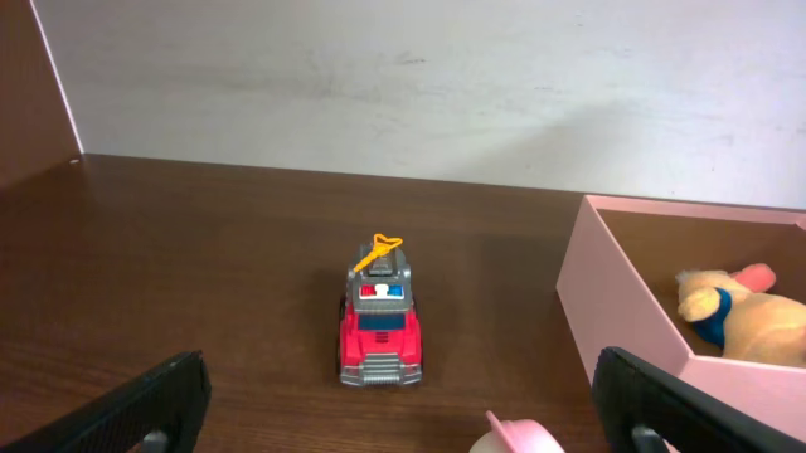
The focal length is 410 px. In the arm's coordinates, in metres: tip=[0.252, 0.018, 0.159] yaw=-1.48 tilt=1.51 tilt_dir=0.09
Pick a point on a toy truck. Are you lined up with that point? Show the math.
Toy truck: at (379, 359)
Going straight down, the gripper lands: below the picture
Offset right in the picture ≈ -0.009 m
Offset up in the picture ≈ 0.131 m
Picture right, in the arm's axes = (cos(yaw), sin(yaw)) = (cos(-1.48), sin(-1.48)) = (0.091, -0.996)
Picture up, in the arm's axes = (-sin(yaw), cos(yaw)) = (0.996, 0.091)
Move = offset right × picture right + offset up × picture up = -0.009 × (0.091, -0.996) + 0.131 × (0.996, 0.091) = (0.130, 0.021) m
New position = tip + move = (0.252, 0.018) + (0.130, 0.021) = (0.382, 0.039) m
Length of the move = √(0.130² + 0.021²) = 0.132 m
Lined up (within 0.02 m)? 0.132 ≥ 0.02, so no
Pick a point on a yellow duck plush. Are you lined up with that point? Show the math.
Yellow duck plush: at (751, 321)
Going straight down, the gripper lands: below the picture
Offset right in the picture ≈ 0.267 m
Offset up in the picture ≈ 0.164 m
Picture right, in the arm's axes = (cos(yaw), sin(yaw)) = (cos(-1.48), sin(-1.48)) = (0.091, -0.996)
Picture up, in the arm's axes = (-sin(yaw), cos(yaw)) = (0.996, 0.091)
Move = offset right × picture right + offset up × picture up = 0.267 × (0.091, -0.996) + 0.164 × (0.996, 0.091) = (0.188, -0.251) m
New position = tip + move = (0.252, 0.018) + (0.188, -0.251) = (0.440, -0.233) m
Length of the move = √(0.188² + (-0.251)²) = 0.314 m
Lined up (within 0.02 m)? 0.314 ≥ 0.02, so no
